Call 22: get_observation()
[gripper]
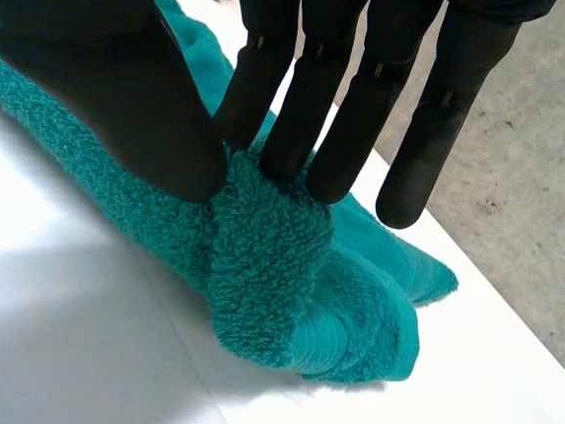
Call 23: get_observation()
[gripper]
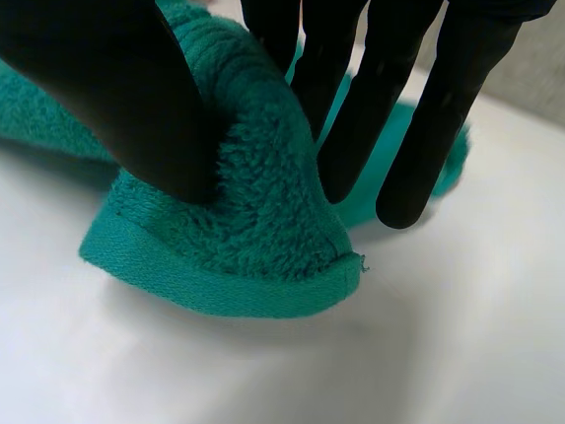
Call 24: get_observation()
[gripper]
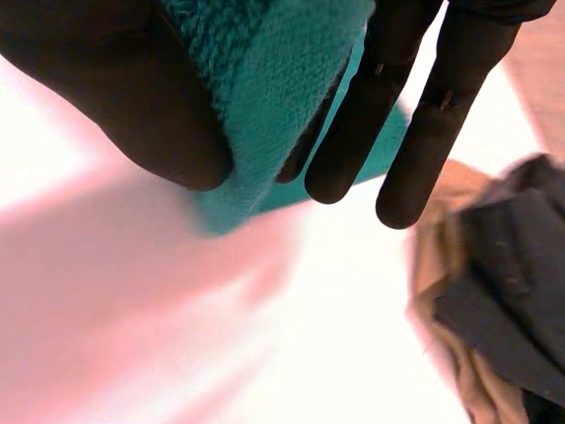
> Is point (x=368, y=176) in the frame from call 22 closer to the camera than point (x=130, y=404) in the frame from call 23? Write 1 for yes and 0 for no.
0
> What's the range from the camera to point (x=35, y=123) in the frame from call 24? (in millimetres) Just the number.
178
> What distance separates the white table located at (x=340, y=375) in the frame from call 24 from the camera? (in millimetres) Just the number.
239
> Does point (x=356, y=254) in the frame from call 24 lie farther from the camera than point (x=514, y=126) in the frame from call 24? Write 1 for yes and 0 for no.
0
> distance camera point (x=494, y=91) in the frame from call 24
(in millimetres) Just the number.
542
